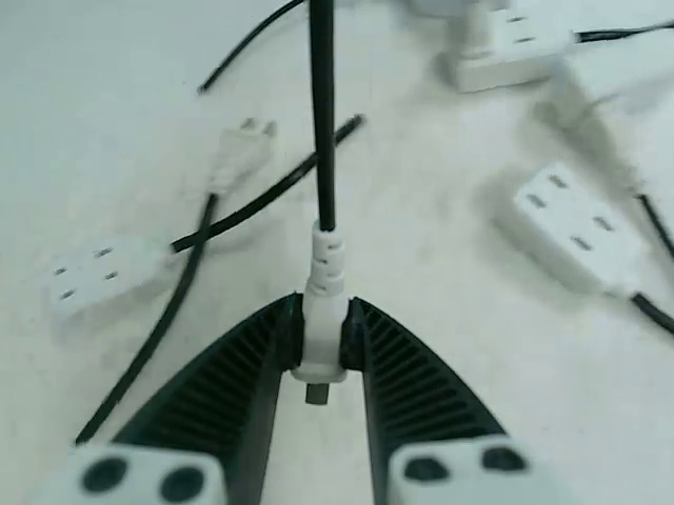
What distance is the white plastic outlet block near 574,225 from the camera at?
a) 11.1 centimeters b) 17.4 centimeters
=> b) 17.4 centimeters
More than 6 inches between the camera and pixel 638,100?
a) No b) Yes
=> b) Yes
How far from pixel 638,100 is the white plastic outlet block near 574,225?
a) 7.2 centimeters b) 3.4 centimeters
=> a) 7.2 centimeters
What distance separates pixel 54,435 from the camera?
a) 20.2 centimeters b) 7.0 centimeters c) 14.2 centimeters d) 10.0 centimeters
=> a) 20.2 centimeters
